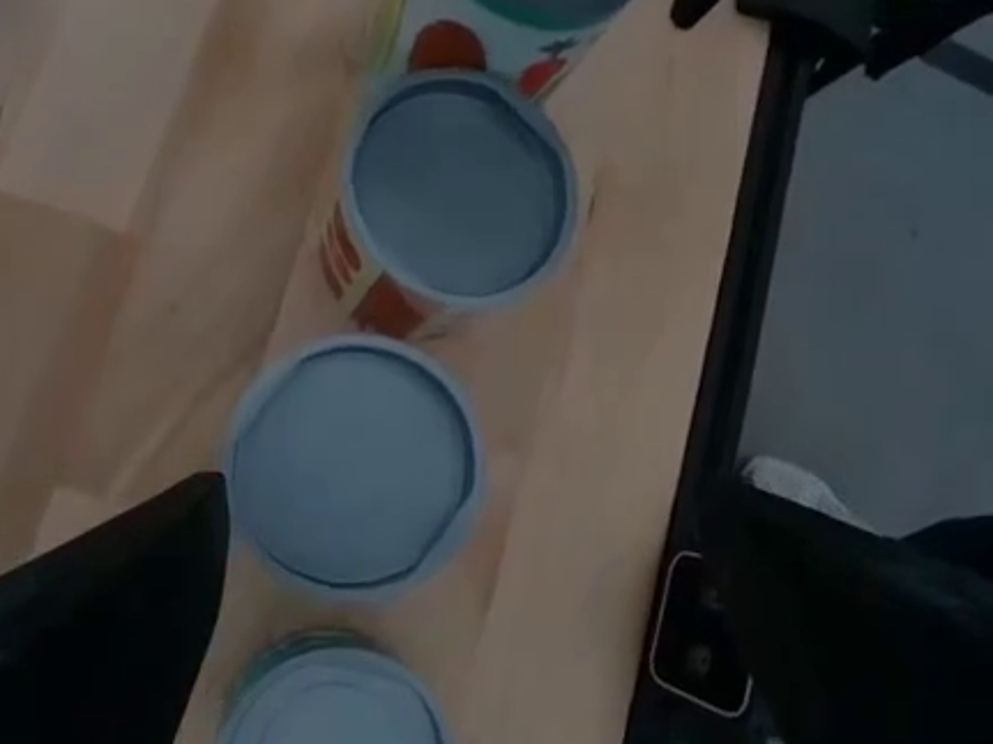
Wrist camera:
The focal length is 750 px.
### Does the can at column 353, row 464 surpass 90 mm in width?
no

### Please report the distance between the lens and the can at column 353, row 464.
about 188 mm

